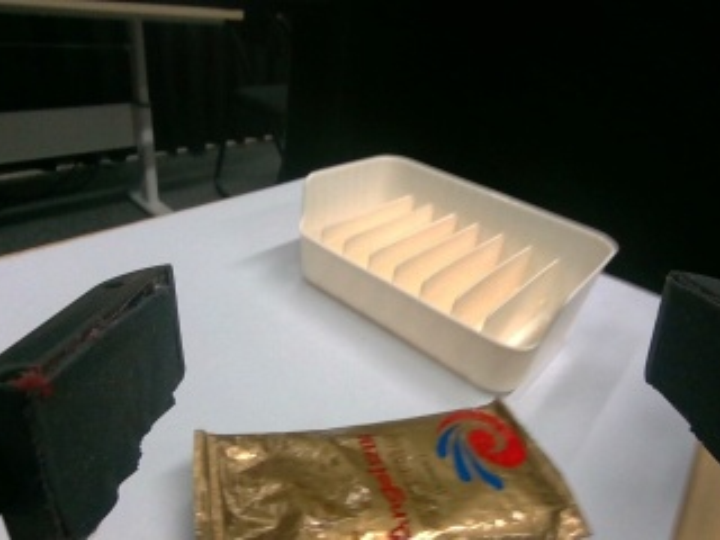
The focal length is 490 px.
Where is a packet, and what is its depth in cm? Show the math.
Position in the image: (446, 475)
Edges: (194, 470), (554, 470)
Size in the image = 554 − 194 = 360 px
True size ≈ 19.7 cm
Distance from the camera = focal length × true size / size in the image = 490 × 19.7 / 360 = 26.8 cm
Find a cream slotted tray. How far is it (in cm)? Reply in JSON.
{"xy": [457, 264], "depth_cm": 38.0}
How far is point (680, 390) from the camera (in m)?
0.08
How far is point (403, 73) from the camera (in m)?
1.05
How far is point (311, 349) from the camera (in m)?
0.37
